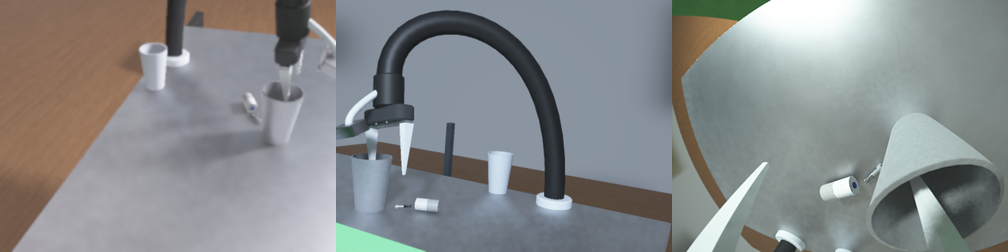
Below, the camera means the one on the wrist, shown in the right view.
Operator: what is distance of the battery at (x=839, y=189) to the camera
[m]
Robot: 0.190
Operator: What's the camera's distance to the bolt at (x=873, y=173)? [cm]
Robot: 18.6
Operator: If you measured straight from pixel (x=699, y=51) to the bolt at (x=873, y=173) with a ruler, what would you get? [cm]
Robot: 250.6
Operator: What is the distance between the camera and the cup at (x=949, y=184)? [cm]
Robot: 10.6
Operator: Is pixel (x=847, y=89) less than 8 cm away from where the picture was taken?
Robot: No
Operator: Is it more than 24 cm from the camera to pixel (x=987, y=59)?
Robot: No
